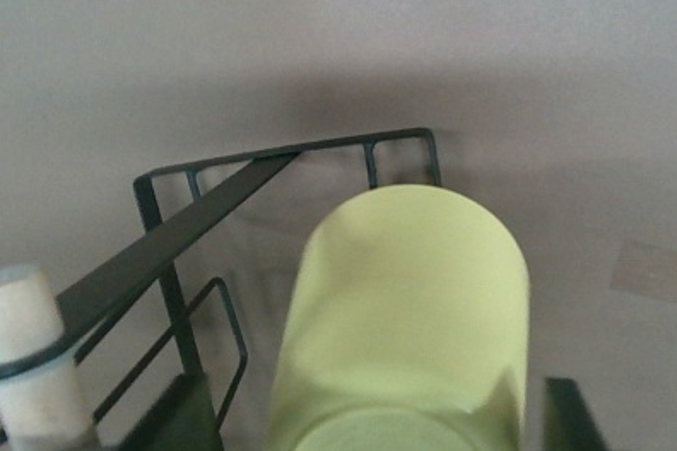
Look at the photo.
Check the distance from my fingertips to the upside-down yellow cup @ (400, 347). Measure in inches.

1.1 in.

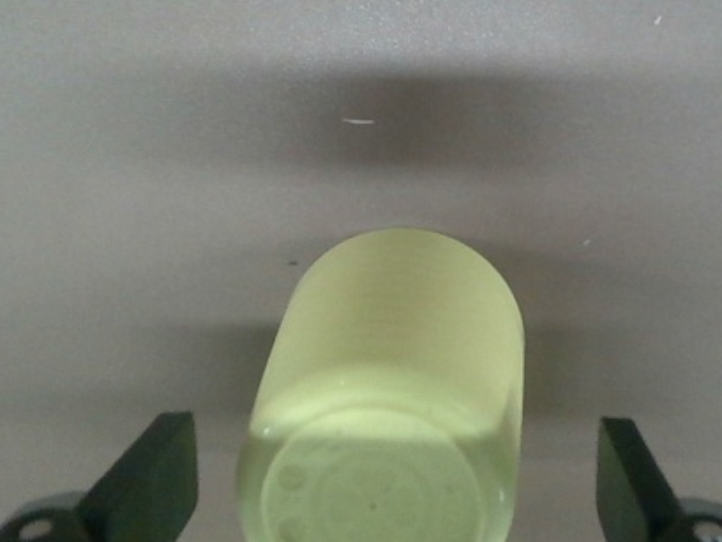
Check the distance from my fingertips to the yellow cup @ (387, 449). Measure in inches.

1.4 in.

